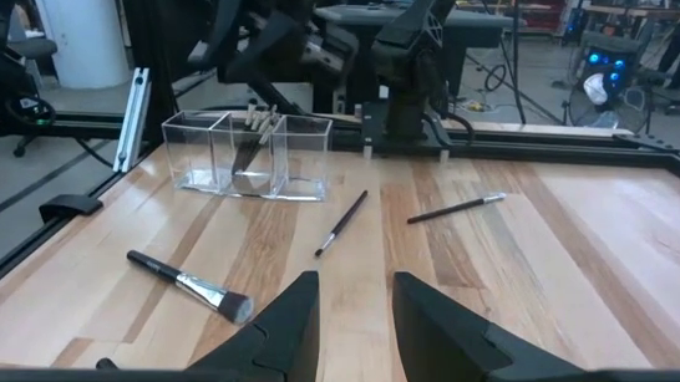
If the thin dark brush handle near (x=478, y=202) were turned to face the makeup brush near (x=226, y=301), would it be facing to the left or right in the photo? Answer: left
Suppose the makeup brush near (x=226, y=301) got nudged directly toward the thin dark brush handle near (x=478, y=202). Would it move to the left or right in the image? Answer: right
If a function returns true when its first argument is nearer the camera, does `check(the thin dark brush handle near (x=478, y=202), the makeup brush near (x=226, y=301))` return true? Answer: no
